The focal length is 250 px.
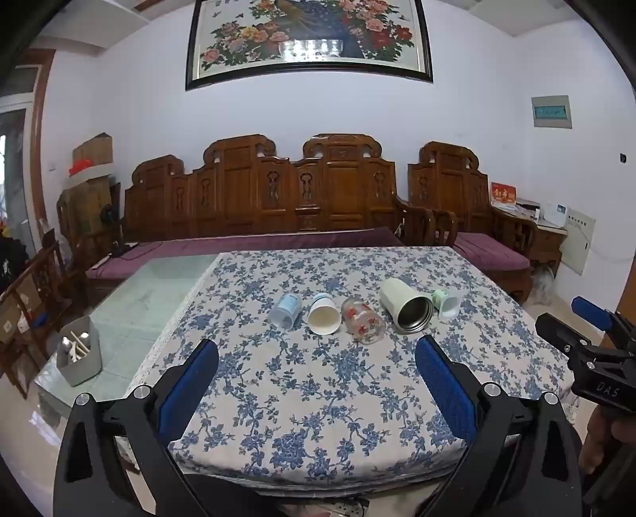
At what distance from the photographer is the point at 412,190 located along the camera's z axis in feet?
5.034

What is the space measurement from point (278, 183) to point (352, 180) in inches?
19.08

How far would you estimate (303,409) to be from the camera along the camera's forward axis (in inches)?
13.44

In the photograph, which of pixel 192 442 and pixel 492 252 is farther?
pixel 492 252

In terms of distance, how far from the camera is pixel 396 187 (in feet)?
4.984

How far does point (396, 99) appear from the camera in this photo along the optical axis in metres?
1.332

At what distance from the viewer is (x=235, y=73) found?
48.21 inches

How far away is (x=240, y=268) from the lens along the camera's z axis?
2.685 feet

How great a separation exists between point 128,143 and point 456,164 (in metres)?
2.619

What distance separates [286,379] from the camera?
40.0 cm

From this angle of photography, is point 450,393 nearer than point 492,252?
Yes

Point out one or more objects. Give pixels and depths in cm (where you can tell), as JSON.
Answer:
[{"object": "grey bin", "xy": [80, 351]}, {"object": "flowered tablecloth", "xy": [318, 397], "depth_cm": 36.2}]

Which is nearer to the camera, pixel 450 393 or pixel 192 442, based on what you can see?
pixel 450 393

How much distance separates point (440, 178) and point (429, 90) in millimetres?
696

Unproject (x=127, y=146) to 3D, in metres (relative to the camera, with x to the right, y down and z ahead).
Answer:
(-1.590, -1.041, 1.381)

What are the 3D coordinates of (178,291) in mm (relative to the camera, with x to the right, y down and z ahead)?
(-438, 67, 678)

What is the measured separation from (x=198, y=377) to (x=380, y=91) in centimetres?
183.3

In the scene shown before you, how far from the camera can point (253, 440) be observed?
285 mm
